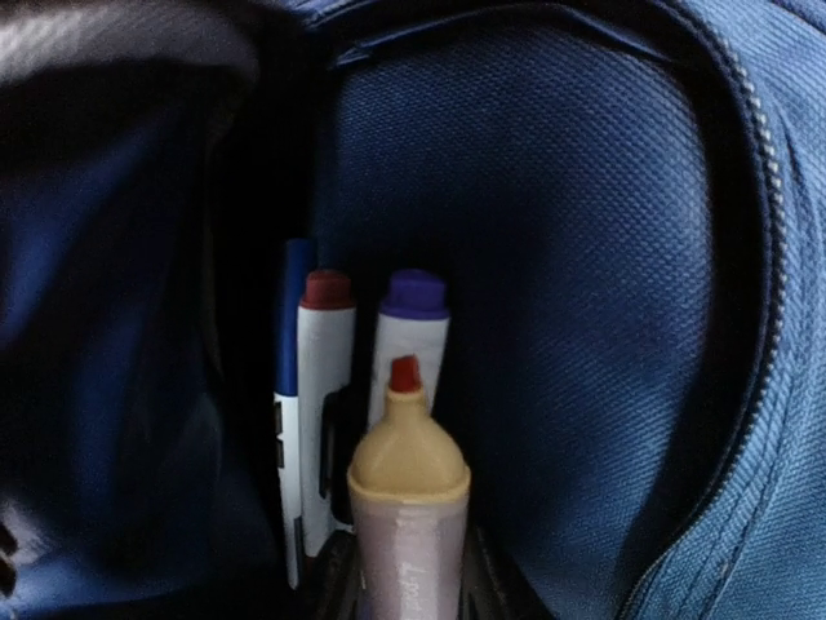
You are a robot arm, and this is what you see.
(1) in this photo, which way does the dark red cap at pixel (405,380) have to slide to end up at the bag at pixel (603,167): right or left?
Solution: right
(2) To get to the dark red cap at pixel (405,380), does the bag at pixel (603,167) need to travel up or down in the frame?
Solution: down
